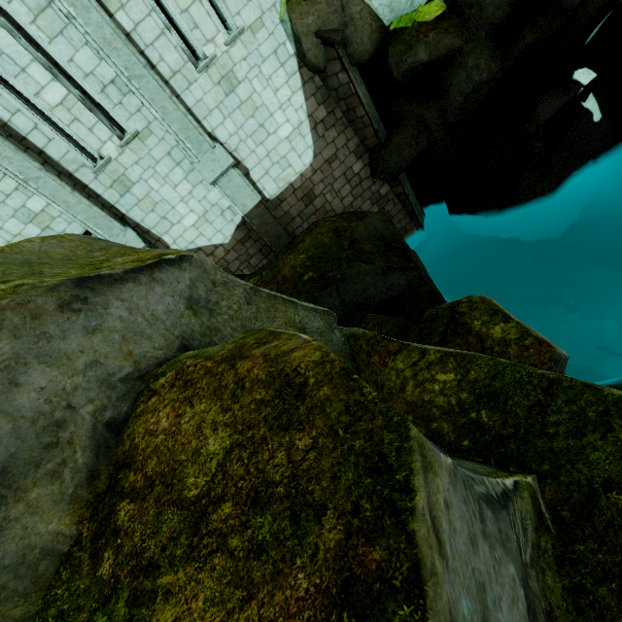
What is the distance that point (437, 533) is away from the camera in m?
1.02

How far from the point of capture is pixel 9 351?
157 centimetres

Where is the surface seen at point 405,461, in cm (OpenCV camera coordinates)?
(33, 53, 110)

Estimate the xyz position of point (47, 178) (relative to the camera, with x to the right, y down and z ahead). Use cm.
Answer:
(-575, -289, 678)

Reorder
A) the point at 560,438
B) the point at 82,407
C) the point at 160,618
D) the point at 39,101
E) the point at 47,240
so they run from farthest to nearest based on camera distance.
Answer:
the point at 39,101
the point at 47,240
the point at 560,438
the point at 82,407
the point at 160,618

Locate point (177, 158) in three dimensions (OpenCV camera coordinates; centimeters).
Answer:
(-349, -397, 812)

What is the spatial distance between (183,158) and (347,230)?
4.71 metres

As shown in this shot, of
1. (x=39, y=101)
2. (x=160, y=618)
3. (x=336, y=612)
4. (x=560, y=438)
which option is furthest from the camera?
(x=39, y=101)

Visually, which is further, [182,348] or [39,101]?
[39,101]

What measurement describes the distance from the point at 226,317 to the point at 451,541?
2214mm

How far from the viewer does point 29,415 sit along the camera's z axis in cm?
153

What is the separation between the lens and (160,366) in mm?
2068

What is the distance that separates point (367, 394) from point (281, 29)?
31.6 ft

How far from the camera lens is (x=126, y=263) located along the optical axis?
2.48 metres

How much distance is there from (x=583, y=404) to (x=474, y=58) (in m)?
8.36

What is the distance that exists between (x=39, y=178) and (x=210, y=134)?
12.7ft

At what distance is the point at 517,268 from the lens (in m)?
12.0

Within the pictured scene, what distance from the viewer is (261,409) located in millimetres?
1394

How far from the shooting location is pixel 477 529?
129 cm

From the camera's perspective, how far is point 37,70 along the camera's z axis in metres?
6.22

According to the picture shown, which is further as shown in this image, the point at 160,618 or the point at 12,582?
the point at 12,582

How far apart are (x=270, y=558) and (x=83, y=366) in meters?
1.46
